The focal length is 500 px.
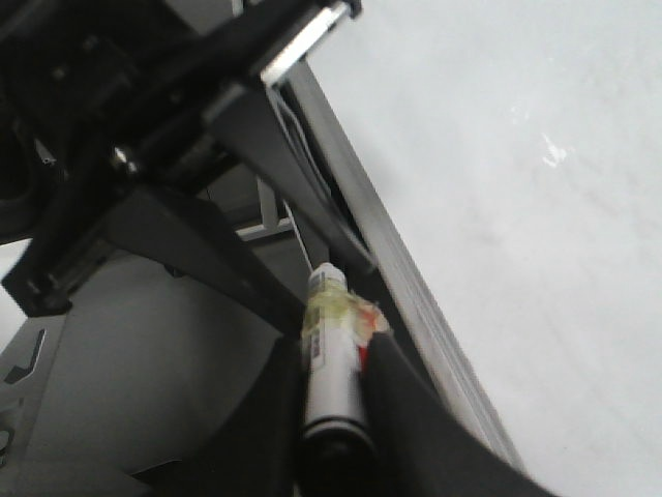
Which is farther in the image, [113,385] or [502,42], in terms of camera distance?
[113,385]

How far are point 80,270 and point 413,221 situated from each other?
0.165 metres

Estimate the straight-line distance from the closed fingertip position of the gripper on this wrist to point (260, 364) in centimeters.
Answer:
111.5

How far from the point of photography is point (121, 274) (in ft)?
4.338

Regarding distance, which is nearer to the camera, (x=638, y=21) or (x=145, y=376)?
(x=638, y=21)

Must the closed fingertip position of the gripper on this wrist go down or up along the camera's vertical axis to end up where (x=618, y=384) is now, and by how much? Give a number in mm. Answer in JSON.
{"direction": "down", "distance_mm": 23}

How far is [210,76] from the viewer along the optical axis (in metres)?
0.152

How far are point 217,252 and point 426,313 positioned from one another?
134 millimetres

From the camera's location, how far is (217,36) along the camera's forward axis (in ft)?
0.482

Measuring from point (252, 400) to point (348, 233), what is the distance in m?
0.078

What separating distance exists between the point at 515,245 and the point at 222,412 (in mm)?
1019

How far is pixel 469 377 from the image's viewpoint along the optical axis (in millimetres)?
232

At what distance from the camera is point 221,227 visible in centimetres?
16.2

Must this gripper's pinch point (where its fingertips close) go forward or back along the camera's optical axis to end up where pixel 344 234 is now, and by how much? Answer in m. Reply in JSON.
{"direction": "forward", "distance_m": 0.034}

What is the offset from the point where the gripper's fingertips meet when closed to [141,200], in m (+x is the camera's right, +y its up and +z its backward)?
(-0.059, 0.043, -0.036)

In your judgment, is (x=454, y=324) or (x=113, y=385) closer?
(x=454, y=324)

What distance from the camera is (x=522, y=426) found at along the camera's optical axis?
8.31 inches

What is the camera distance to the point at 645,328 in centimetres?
18.7

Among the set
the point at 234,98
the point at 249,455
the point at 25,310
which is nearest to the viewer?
the point at 249,455

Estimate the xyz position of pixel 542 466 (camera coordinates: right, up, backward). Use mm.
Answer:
(82, -91, -203)

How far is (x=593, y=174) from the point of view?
21.2 cm

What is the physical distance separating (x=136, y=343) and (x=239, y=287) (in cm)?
117.3

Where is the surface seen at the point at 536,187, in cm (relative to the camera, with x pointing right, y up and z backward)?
(9.0, 2.2, -22.8)

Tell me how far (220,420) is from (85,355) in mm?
370

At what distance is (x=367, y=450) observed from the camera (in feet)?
0.273

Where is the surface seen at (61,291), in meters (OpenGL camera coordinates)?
(-0.095, -0.019, -0.178)

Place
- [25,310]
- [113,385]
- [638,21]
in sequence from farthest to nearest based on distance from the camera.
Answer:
[113,385], [638,21], [25,310]
